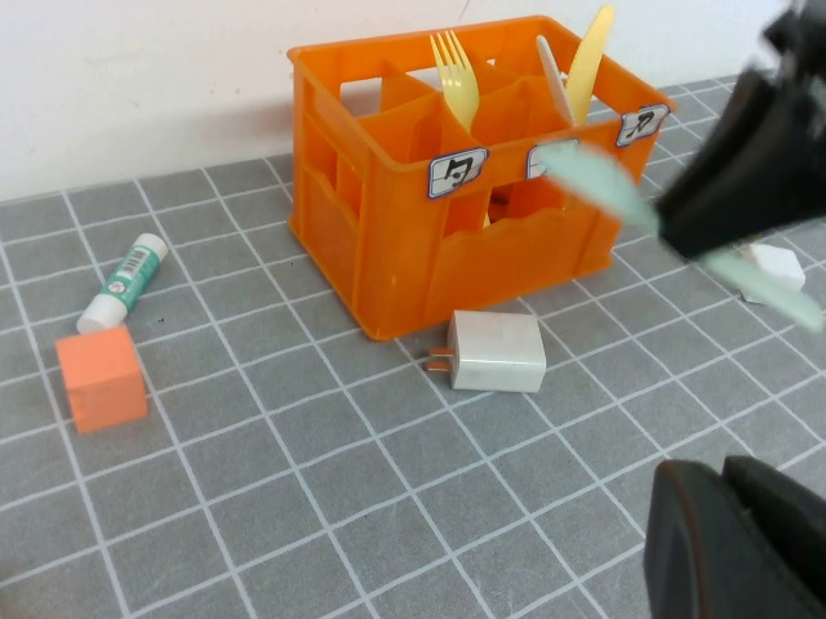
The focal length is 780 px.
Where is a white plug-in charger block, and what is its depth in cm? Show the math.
Position in the image: (497, 352)
Edge pixels: (432, 348), (545, 354)
Size in pixels = sqrt((545 - 432)**2 + (354 - 348)**2) = 113 px
Physical size ~ 7.0 cm
Distance from the camera = focal length * physical size / size in pixels = 780 * 7.0 / 113 = 48.3 cm
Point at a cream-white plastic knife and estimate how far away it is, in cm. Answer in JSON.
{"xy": [551, 76], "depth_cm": 48.6}
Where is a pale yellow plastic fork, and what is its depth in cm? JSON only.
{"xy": [454, 80], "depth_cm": 49.2}
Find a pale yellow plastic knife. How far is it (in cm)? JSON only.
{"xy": [593, 49], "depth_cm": 49.1}
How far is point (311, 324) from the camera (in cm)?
50.0
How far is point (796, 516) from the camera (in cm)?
9.2
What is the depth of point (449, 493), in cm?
42.1
